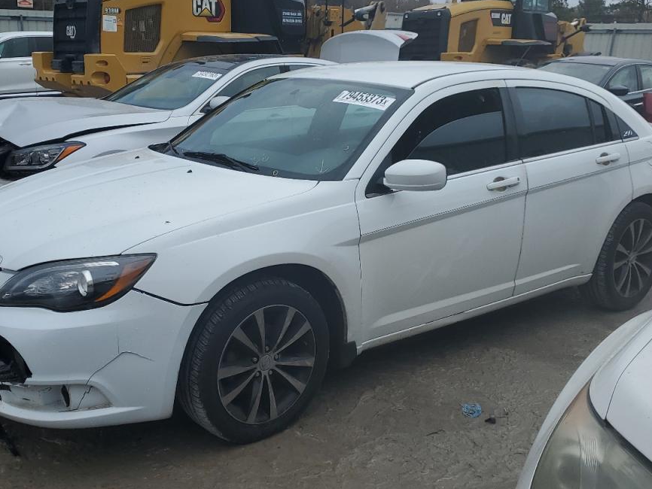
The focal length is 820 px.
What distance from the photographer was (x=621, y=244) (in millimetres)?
5213

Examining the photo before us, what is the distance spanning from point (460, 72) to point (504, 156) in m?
0.52

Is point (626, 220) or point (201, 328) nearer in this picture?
point (201, 328)

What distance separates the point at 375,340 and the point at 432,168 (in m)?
0.88

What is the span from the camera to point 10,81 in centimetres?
1552

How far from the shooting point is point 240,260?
3.35 metres

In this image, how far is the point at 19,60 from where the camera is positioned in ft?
51.8

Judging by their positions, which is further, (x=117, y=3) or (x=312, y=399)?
(x=117, y=3)

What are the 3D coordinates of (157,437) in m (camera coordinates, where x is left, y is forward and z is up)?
(0.77, 3.68, -0.88)

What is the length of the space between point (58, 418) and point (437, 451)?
1633 millimetres

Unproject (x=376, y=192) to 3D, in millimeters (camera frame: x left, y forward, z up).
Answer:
(-237, 3908, 248)

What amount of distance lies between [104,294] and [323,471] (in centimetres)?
118

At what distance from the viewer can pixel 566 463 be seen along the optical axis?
1.72m

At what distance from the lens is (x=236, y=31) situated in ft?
38.4

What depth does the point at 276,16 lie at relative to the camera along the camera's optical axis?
11849 millimetres

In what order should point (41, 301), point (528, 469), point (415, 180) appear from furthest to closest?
point (415, 180) > point (41, 301) > point (528, 469)

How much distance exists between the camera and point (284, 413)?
145 inches

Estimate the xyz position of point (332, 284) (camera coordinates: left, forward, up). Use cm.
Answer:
(-3, 375, -19)

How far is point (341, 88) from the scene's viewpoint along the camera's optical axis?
4.50 meters

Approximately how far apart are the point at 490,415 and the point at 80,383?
1976mm

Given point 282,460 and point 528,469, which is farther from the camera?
point 282,460

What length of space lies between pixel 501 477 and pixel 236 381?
1187 mm

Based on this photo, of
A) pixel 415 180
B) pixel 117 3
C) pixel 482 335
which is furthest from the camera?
pixel 117 3
